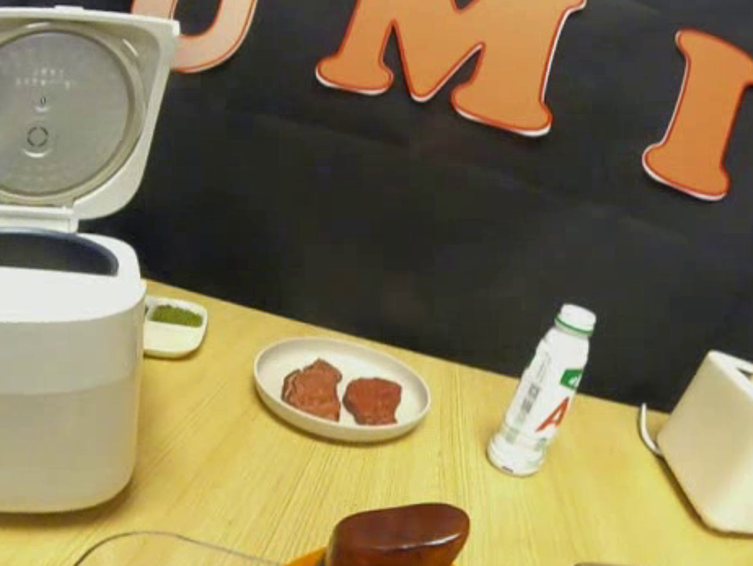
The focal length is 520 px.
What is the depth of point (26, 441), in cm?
25.5
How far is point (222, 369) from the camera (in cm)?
60.6
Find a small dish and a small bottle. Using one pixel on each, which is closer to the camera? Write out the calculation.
Small dish: at (367, 364), depth ≈ 65.3 cm
Small bottle: at (548, 385), depth ≈ 45.6 cm
Comparison: 45.6 < 65.3
Closer: small bottle
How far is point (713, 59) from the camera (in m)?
0.547
